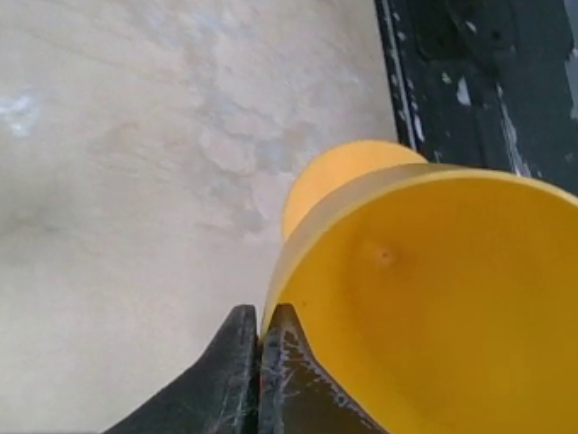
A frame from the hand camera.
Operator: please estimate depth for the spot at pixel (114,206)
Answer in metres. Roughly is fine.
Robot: It's 0.43 m away.
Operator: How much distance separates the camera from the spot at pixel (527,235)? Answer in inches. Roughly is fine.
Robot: Approximately 6 in.
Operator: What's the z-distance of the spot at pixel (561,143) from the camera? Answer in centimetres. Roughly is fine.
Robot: It's about 45 cm away.
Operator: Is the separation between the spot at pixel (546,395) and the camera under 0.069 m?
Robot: no
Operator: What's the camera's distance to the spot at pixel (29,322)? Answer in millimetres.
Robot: It's roughly 417 mm from the lens.
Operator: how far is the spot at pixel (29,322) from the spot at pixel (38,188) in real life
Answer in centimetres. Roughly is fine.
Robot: Somewhere around 9 cm.
